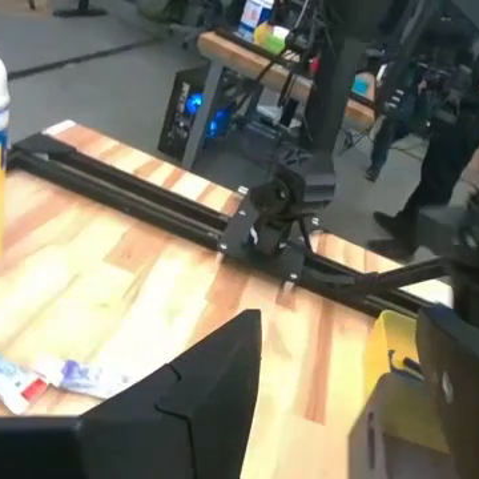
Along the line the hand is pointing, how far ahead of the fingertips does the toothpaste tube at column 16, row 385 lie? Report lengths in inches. 7.7
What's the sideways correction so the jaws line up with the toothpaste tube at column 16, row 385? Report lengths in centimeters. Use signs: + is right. -25.0
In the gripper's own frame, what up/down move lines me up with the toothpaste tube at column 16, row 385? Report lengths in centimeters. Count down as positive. 17.6
